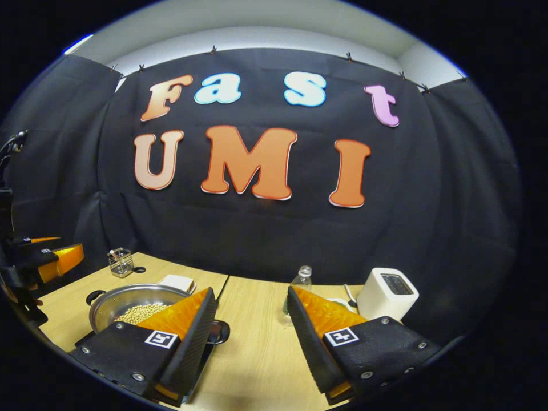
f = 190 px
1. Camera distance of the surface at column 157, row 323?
67 mm
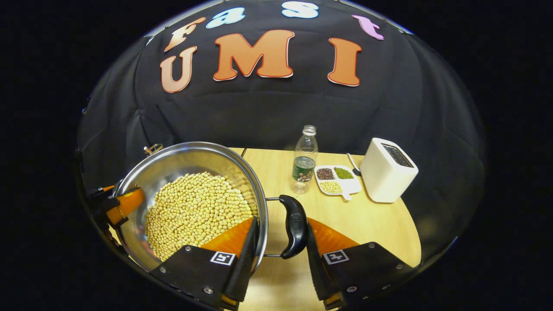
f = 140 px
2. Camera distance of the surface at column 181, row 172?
228 mm
